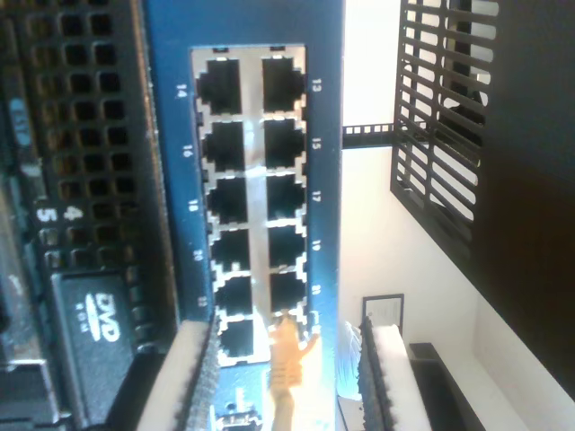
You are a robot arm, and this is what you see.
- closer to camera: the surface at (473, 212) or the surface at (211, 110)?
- the surface at (211, 110)
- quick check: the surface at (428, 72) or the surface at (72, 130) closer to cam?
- the surface at (72, 130)
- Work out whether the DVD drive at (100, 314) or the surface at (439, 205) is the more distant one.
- the surface at (439, 205)
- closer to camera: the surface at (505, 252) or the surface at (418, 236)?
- the surface at (505, 252)
